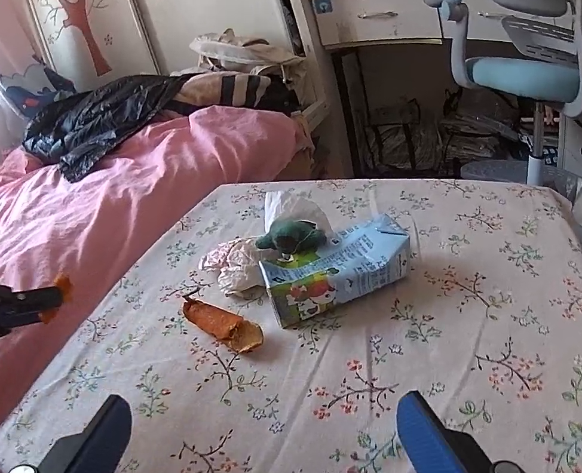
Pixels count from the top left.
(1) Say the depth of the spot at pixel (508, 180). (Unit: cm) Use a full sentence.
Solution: The range from the camera to the spot at pixel (508, 180) is 97.5 centimeters.
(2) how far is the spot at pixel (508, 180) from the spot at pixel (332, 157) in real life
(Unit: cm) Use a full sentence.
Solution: The 3D distance between the spot at pixel (332, 157) and the spot at pixel (508, 180) comes to 65.0 centimeters.
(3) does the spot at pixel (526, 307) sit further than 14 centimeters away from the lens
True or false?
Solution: true
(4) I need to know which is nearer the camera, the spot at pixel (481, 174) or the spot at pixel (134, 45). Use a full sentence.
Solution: Of the spot at pixel (481, 174) and the spot at pixel (134, 45), the shallower in depth is the spot at pixel (481, 174).
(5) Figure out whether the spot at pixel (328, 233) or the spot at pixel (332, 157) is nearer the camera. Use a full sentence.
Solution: Between the spot at pixel (332, 157) and the spot at pixel (328, 233), the one more in the foreground is the spot at pixel (328, 233).
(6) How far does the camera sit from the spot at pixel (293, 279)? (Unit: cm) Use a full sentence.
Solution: Looking through the camera, the spot at pixel (293, 279) is about 29.4 centimeters away.
